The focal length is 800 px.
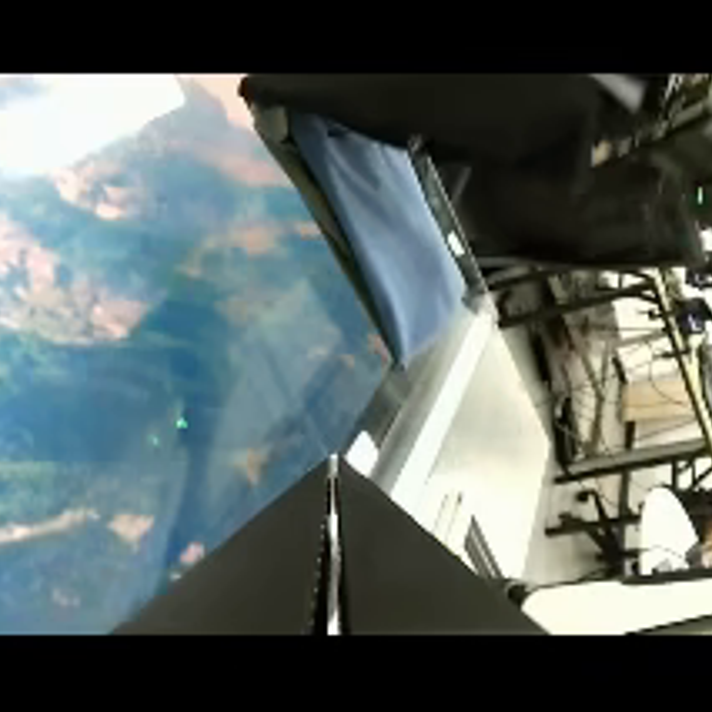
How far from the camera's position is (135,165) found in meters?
0.616

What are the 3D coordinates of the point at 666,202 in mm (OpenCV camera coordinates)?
(598, -296, 1570)

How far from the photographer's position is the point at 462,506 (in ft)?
2.986

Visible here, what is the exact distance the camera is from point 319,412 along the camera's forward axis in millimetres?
747

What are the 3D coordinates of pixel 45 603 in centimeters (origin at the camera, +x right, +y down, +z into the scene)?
(-18.0, 14.3, 45.6)

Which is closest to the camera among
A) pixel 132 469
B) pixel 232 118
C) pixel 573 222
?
pixel 132 469

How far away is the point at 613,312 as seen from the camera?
4.271 m

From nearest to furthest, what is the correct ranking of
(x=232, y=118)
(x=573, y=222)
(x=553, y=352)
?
1. (x=232, y=118)
2. (x=573, y=222)
3. (x=553, y=352)

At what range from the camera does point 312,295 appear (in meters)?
0.788

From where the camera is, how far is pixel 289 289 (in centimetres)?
75.3

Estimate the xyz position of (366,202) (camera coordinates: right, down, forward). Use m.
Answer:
(0.010, -0.153, 0.802)

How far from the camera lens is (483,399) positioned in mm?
1089

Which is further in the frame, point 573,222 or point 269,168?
point 573,222

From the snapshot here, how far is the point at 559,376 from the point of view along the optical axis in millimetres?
3965

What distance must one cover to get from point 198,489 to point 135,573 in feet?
0.284

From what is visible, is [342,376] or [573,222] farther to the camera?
[573,222]

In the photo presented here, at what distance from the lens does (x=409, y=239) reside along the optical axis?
0.855 m

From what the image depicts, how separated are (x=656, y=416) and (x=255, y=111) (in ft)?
14.627

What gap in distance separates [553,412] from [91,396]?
3.415 meters

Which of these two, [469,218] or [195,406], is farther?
[469,218]

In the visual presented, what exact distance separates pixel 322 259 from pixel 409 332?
120 millimetres

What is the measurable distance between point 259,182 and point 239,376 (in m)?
0.205

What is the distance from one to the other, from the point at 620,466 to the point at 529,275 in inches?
36.91
